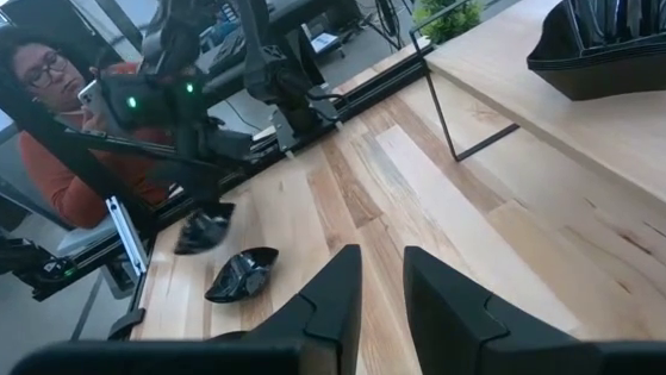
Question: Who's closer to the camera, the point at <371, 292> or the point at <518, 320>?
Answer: point at <518, 320>

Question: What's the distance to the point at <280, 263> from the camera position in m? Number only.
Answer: 0.538

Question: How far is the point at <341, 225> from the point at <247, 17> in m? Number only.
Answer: 0.359

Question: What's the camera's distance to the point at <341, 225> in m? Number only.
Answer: 0.533

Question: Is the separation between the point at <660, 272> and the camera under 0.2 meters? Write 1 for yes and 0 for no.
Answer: 0

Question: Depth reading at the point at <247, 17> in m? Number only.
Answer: 0.611

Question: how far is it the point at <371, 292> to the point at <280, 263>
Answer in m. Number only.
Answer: 0.164

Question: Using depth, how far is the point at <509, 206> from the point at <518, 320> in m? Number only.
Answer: 0.386

